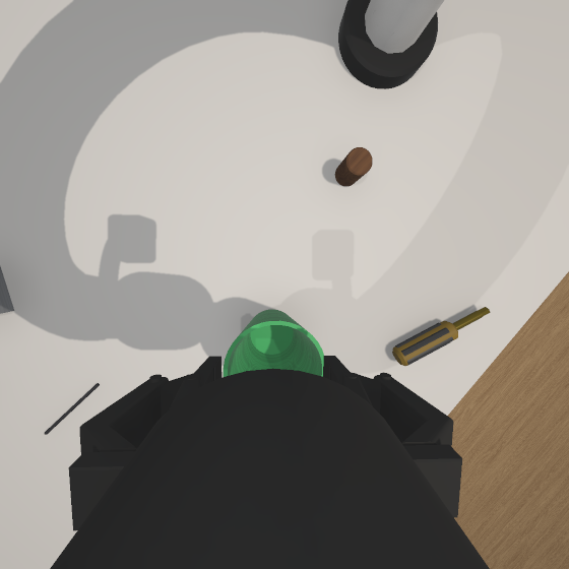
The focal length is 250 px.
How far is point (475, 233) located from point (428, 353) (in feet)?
0.465

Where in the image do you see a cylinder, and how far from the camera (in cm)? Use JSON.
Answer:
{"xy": [354, 167], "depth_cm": 22.1}

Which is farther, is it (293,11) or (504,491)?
(504,491)

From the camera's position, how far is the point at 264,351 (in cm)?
26.8

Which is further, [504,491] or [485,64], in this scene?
[504,491]

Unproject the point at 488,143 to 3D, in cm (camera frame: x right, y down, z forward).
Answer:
(21.6, -14.9, 26.8)

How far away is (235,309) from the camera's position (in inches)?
10.44

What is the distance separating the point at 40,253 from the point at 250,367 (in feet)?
0.761

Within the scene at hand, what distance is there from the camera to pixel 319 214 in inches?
10.31

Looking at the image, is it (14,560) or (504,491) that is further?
(504,491)

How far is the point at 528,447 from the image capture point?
1.263 m

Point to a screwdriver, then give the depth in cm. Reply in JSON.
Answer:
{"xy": [433, 338], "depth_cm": 26.2}

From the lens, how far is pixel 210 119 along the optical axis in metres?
0.244

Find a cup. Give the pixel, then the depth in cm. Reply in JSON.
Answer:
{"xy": [274, 346], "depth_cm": 26.9}

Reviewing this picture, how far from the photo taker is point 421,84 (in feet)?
0.841

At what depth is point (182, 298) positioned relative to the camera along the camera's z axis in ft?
0.852

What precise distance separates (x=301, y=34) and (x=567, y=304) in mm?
1668

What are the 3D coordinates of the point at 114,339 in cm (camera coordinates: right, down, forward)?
(-17.5, 5.7, 25.9)

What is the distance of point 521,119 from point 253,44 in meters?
0.288

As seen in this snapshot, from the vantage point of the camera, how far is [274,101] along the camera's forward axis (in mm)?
247
